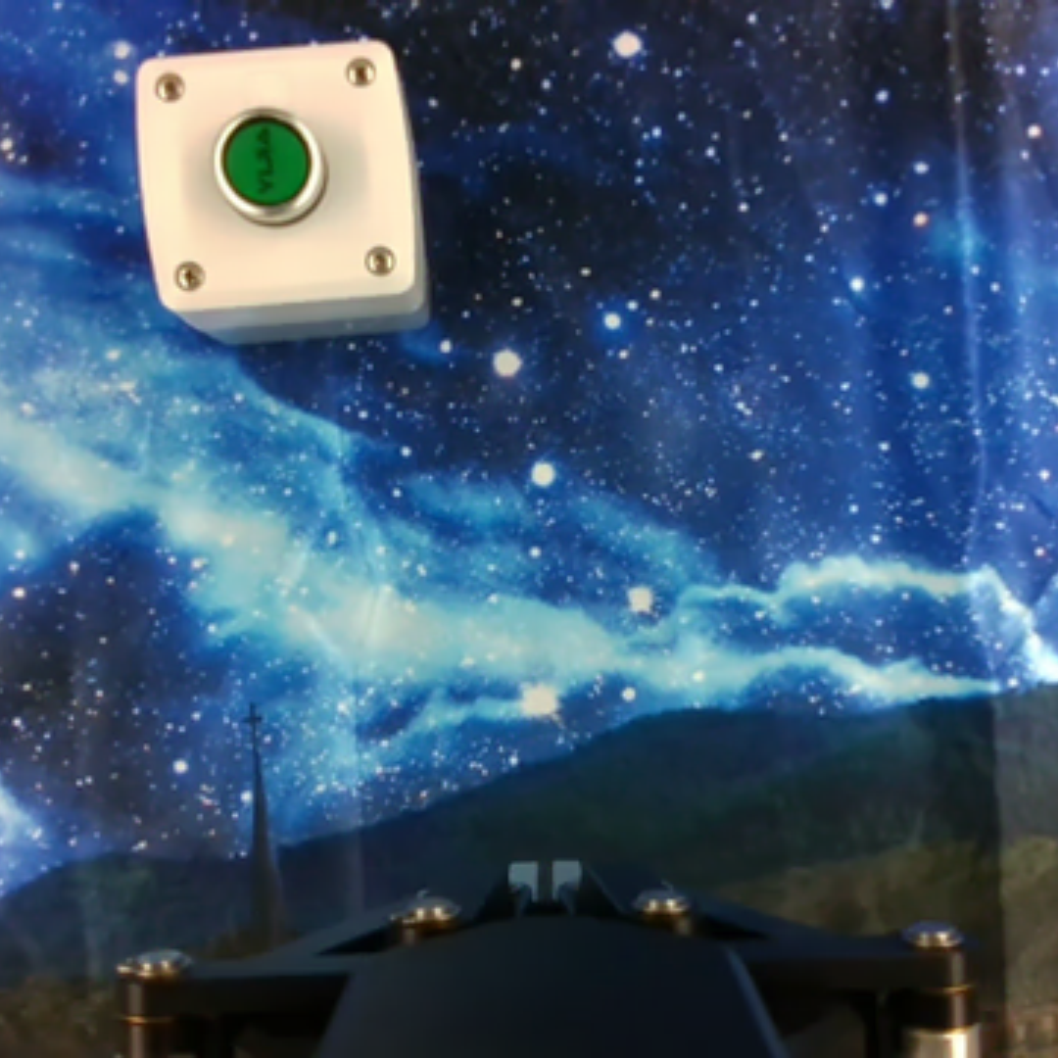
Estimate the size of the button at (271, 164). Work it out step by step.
Physical span ≈ 2.8 cm
Edge pixels: (271, 113), (271, 221)
Span in the image = 221 - 113 = 108 px
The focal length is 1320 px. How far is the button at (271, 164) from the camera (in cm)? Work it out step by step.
Depth = focal length × physical span / span in the image = 1320 × 2.8 / 108 = 34.2 cm
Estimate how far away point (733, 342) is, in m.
0.44
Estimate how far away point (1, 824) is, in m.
0.44
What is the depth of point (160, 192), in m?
0.36
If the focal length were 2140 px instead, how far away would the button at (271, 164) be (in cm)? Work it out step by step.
Depth = focal length × physical span / span in the image = 2140 × 2.8 / 108 = 55.5 cm
